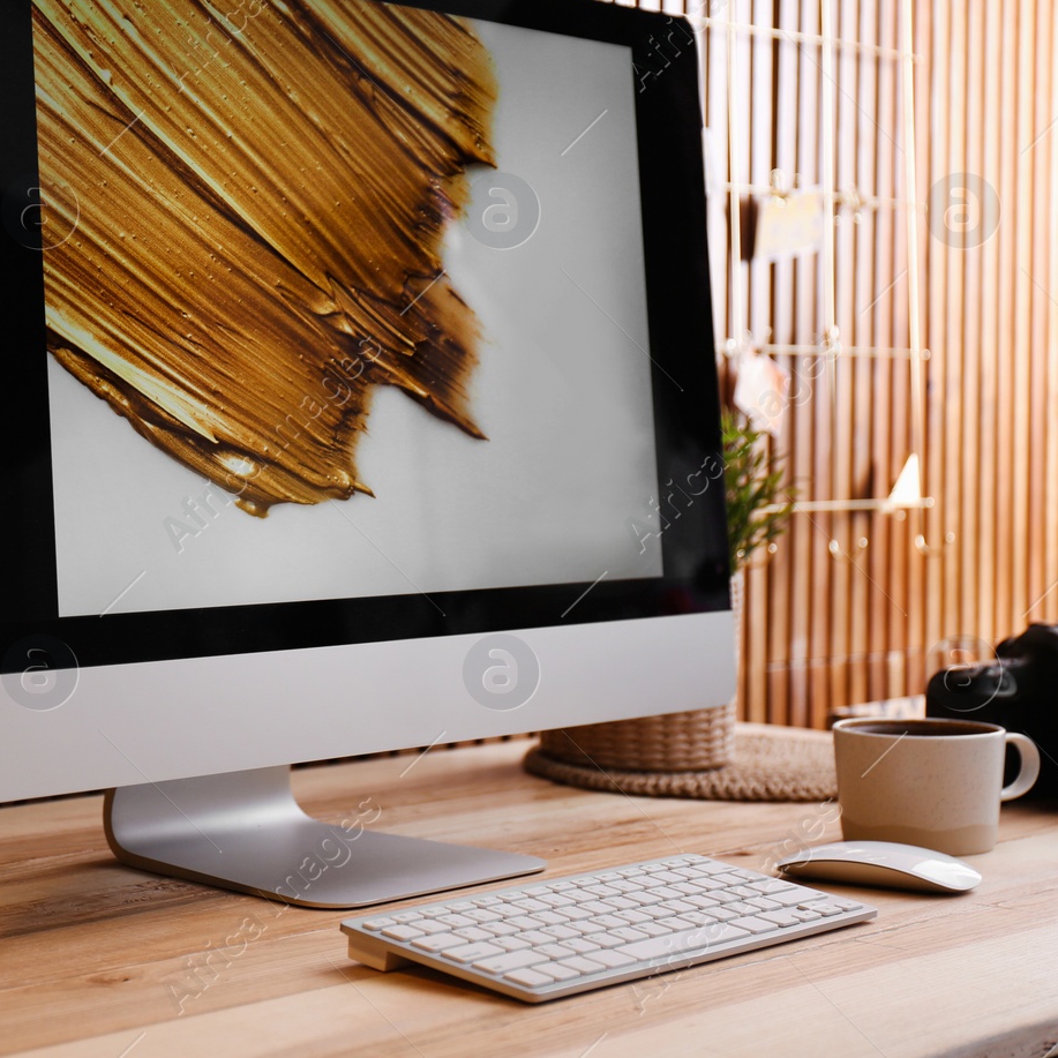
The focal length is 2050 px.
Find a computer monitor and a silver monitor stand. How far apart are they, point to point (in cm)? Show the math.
Computer monitor: pixel (301, 375), depth: about 106.5 cm
Silver monitor stand: pixel (283, 845), depth: about 110.5 cm
Difference across the image: about 25.2 cm
Depth difference = 110.5 - 106.5 = 4.0 cm
Distance = sqrt(difference across the image^2 + depth difference^2) = sqrt(25.2^2 + 4.0^2) = 25.5 cm
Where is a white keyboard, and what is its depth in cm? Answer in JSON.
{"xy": [600, 928], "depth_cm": 92.6}
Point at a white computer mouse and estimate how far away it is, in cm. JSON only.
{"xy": [883, 867], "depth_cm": 102.7}
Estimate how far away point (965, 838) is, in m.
1.104
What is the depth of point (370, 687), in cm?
105.9
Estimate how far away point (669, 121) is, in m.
1.245
